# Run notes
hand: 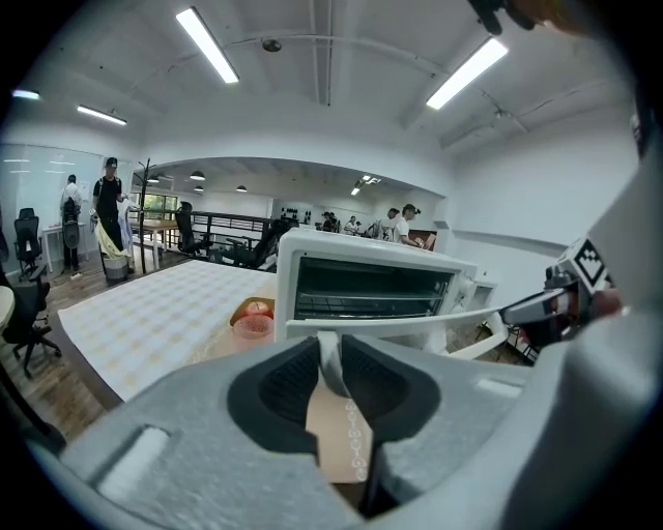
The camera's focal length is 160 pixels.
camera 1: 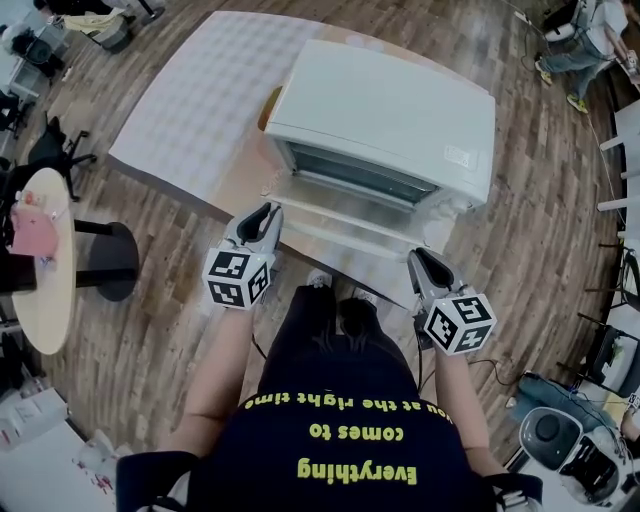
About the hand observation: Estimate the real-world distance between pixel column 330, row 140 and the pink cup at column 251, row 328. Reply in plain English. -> ~3.15 metres
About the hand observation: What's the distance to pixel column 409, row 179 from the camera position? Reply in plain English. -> It's roughly 2.61 metres from the lens.
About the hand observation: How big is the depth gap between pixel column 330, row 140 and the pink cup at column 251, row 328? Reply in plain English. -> About 2.14 metres.
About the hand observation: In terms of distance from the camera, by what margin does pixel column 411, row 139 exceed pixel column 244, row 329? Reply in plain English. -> Something like 2.13 metres.
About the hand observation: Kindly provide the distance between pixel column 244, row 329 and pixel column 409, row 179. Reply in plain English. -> Just about 3.35 metres.
